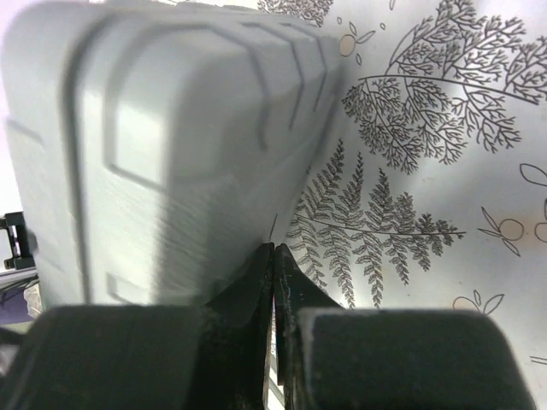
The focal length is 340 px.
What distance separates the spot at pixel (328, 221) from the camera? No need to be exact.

The camera is 17 centimeters from the spot at pixel (328, 221).

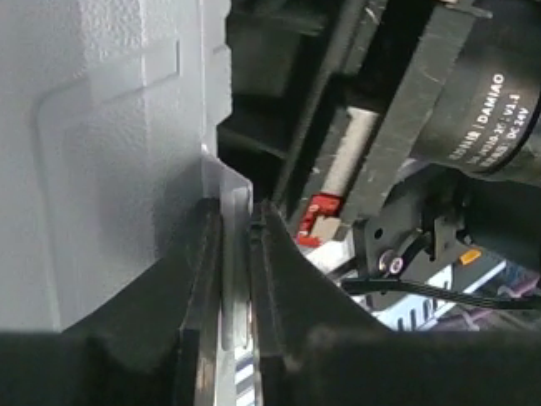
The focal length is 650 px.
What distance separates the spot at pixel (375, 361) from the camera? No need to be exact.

The camera is 3 centimeters from the spot at pixel (375, 361).

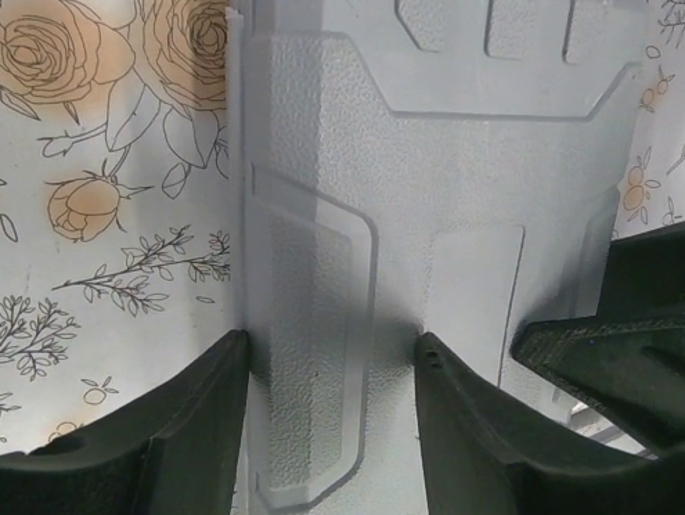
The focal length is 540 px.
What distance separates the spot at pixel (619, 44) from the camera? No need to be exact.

The camera is 15 centimeters from the spot at pixel (619, 44).

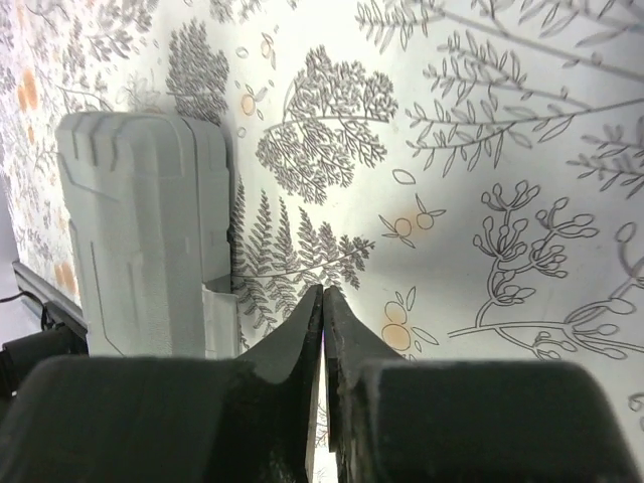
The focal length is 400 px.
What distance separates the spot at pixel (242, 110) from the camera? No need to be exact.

The camera is 18 centimeters from the spot at pixel (242, 110).

